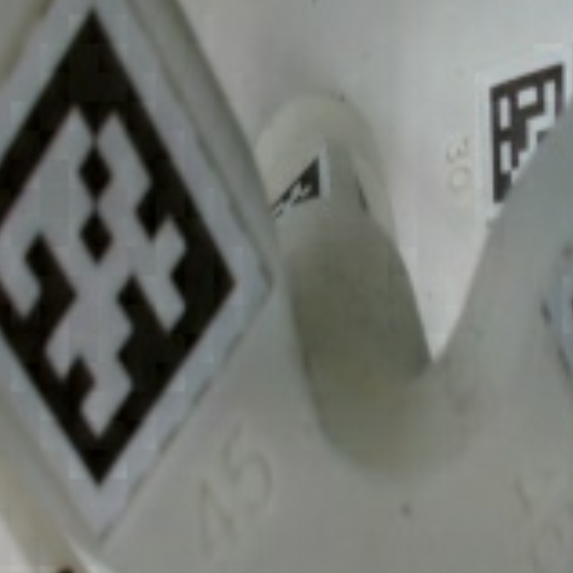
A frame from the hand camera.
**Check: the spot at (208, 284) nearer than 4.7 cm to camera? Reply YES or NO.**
NO

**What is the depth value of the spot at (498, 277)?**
6.9 cm

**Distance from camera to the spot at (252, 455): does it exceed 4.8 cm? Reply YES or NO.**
YES

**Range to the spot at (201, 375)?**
6.5 cm

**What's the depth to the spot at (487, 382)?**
6.9 cm

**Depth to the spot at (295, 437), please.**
6.7 cm

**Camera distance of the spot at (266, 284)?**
6.4 cm

